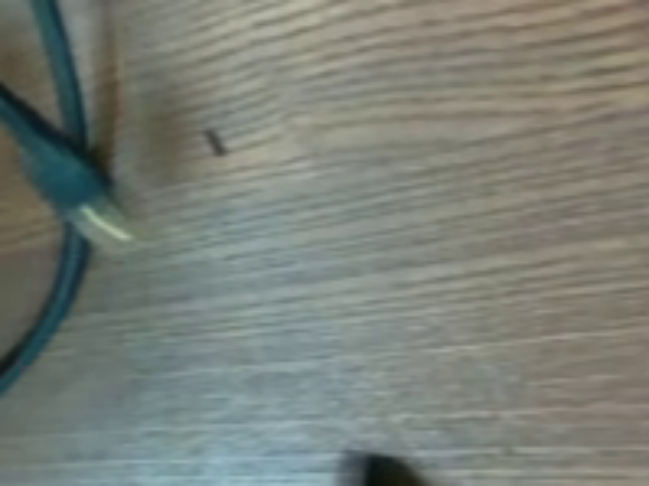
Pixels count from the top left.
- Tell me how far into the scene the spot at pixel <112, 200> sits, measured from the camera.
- That's 24.8 cm.
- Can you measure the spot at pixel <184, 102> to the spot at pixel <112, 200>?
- Roughly 3.1 cm in a straight line.
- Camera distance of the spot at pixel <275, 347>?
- Its depth is about 24.8 cm.
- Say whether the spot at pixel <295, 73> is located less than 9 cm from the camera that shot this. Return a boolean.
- False
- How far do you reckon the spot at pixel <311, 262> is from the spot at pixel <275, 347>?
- They're about 2.3 cm apart.
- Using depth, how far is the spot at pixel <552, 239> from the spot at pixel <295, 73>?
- My estimate is 6.1 cm.
